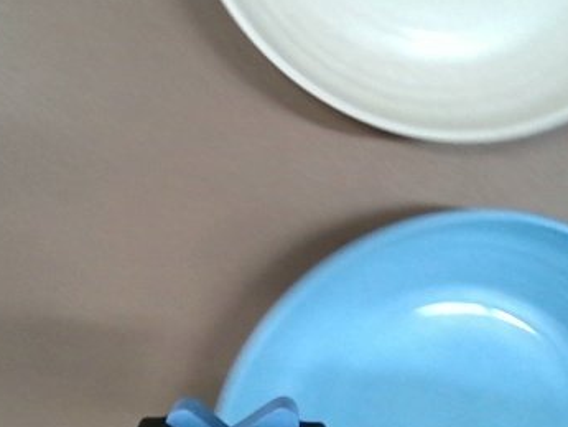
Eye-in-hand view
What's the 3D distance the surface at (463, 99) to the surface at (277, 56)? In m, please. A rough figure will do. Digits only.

0.07

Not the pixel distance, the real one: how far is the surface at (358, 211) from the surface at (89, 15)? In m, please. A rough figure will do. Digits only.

0.12

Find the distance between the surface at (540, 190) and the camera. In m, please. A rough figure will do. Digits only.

0.26

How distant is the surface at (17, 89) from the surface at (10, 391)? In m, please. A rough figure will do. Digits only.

0.11

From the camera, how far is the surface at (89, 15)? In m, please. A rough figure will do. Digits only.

0.23

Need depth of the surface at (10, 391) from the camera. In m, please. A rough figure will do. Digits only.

0.24

